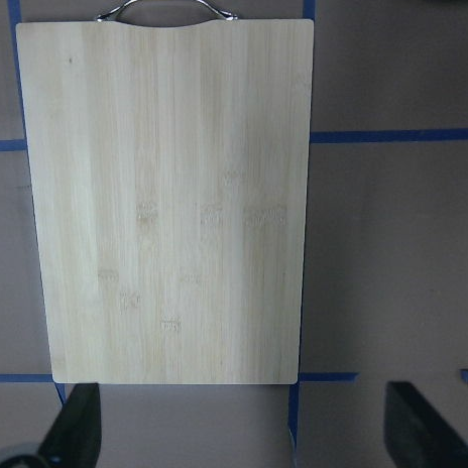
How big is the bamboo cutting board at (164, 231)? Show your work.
Real size ≈ 32.3 cm
Edges: (164, 28), (164, 382)
Apparent size = 382 - 28 = 354 px
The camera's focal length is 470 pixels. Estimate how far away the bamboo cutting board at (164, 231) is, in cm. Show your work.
Depth = focal length · real size / apparent size = 470 · 32.3 / 354 = 42.9 cm
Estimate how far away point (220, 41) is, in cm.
37.3
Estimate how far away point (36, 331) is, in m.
0.46
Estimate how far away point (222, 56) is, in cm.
37.6
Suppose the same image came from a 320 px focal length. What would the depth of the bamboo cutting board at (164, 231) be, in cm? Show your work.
Depth = focal length · real size / apparent size = 320 · 32.3 / 354 = 29.2 cm
